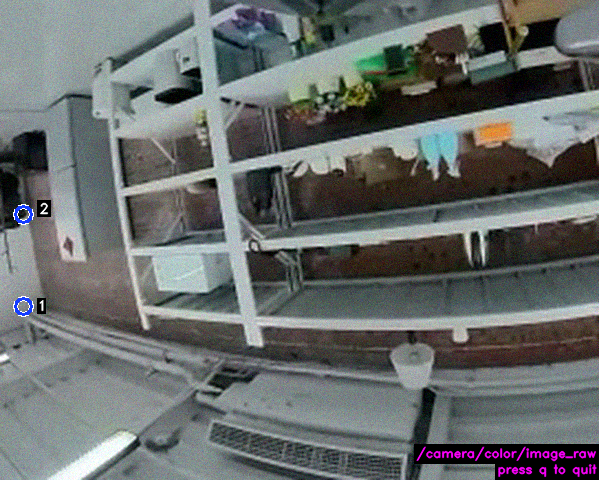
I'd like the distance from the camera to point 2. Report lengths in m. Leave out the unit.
4.12

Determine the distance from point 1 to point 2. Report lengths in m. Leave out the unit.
1.41

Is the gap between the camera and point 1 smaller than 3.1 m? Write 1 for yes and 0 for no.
0

